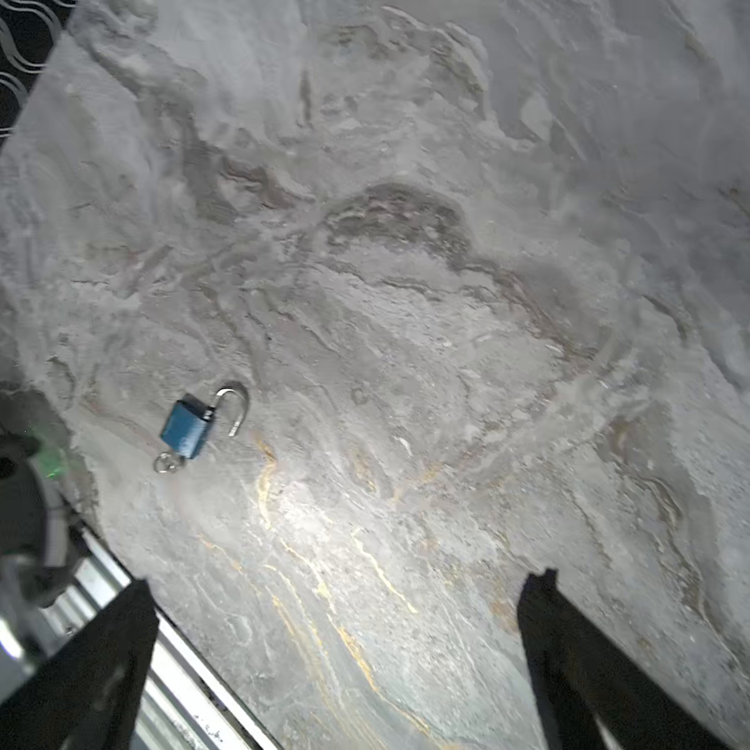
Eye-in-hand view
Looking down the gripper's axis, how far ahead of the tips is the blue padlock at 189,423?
About 0.238 m
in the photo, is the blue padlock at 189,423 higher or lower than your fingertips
Higher
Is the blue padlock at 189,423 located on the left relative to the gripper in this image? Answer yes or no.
Yes
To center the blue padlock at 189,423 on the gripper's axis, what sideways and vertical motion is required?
Left 0.122 m and down 0.115 m
